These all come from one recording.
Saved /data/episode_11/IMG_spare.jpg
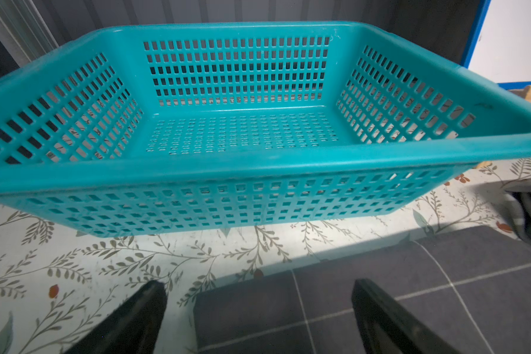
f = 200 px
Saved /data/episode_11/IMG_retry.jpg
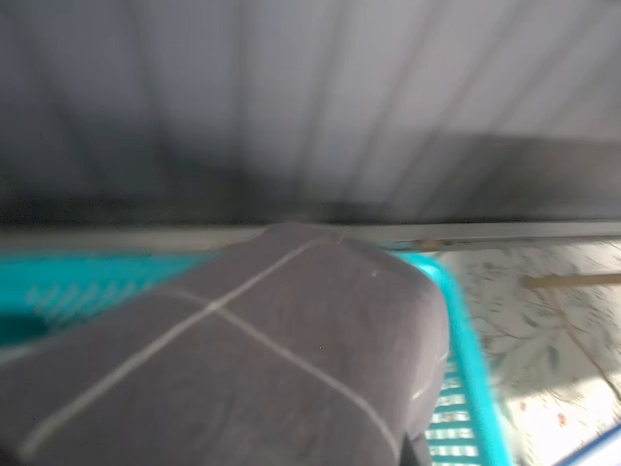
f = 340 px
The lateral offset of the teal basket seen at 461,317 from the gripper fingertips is 3.7 inches to the right.
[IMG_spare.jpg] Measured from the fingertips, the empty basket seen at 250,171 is 2.1 inches away.
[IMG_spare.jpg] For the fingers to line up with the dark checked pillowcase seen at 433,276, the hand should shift 4.8 inches to the right.
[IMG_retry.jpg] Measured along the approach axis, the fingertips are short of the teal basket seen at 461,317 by 5.6 inches.
